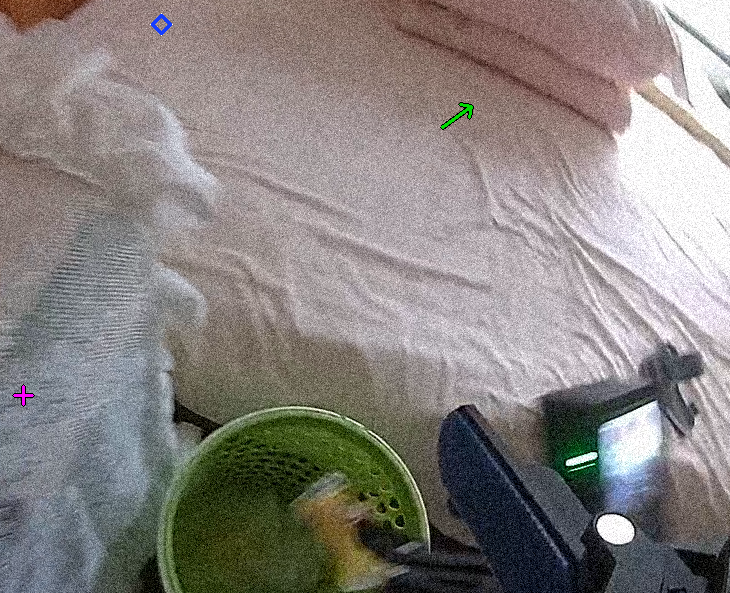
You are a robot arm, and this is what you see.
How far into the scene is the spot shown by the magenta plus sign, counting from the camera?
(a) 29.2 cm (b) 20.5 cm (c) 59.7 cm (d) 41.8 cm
(b) 20.5 cm

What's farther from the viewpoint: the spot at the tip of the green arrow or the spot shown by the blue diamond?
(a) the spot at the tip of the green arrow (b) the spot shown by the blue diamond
(a) the spot at the tip of the green arrow

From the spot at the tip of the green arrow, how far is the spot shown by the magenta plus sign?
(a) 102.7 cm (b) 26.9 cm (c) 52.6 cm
(a) 102.7 cm

